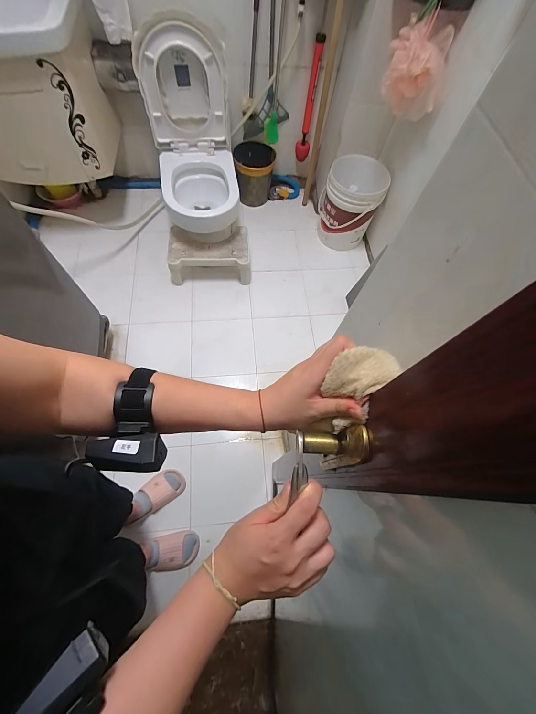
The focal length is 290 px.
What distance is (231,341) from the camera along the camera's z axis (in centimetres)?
158.1

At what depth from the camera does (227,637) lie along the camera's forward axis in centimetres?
102.0

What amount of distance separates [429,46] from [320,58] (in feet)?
2.16

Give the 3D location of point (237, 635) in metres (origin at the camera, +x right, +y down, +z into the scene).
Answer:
(-0.108, 0.981, 1.024)

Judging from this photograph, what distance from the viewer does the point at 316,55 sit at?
1512mm

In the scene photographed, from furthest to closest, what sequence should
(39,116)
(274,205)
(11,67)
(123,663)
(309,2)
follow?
(274,205) > (309,2) > (39,116) > (11,67) > (123,663)

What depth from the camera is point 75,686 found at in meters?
0.20

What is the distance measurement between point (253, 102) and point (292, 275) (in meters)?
0.93

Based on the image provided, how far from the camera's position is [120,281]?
5.306ft

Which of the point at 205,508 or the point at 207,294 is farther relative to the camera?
the point at 207,294

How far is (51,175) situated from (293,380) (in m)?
1.65

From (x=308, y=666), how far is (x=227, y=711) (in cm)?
35.0

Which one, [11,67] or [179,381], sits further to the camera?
[11,67]

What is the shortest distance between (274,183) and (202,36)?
93.3 cm

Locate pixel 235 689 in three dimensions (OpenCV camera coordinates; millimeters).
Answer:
(-110, 1117, 979)

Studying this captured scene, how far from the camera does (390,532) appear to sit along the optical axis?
11.81 inches

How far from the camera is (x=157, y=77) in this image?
1194 millimetres

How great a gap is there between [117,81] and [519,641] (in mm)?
2629

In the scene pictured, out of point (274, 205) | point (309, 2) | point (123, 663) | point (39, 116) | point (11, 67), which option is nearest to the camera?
point (123, 663)

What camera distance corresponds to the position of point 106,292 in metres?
1.60

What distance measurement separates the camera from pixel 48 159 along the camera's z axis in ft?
4.14

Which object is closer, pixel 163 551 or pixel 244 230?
pixel 163 551

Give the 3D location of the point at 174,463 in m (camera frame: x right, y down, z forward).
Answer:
(-0.398, 0.453, 1.236)
